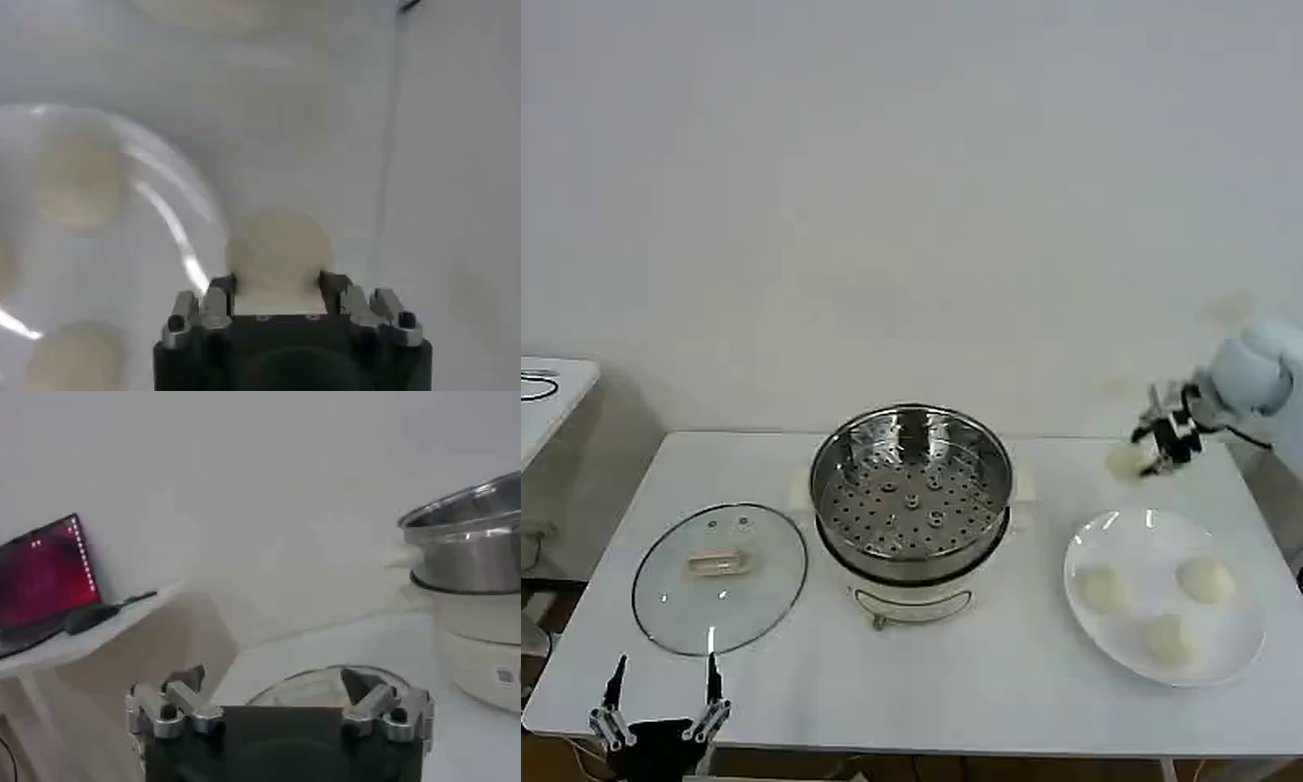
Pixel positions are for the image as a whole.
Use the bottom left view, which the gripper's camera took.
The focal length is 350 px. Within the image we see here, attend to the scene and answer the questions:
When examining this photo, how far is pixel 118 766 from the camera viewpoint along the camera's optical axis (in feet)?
3.62

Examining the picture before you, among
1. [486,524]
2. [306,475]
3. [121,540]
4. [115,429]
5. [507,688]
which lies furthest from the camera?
[121,540]

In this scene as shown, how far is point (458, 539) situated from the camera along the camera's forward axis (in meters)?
0.33

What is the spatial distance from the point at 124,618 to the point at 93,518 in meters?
0.39

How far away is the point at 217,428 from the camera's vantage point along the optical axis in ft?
2.44

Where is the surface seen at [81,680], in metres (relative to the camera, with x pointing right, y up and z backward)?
(-0.537, -0.282, -1.037)

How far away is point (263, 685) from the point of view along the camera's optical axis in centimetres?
64.6

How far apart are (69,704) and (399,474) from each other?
1.11 m

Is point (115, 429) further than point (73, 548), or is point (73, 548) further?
point (73, 548)

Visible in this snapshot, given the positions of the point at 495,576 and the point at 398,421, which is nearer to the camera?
the point at 495,576

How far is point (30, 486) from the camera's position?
89.5 cm

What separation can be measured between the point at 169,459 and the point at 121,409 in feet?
0.51

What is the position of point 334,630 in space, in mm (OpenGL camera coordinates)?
(162, -96, -767)

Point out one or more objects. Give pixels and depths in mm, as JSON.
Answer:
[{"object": "cover", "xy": [327, 688], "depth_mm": 554}]

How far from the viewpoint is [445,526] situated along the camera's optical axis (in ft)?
1.09

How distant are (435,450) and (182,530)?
554mm

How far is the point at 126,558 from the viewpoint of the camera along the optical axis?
0.88 meters

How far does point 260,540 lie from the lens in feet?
2.58
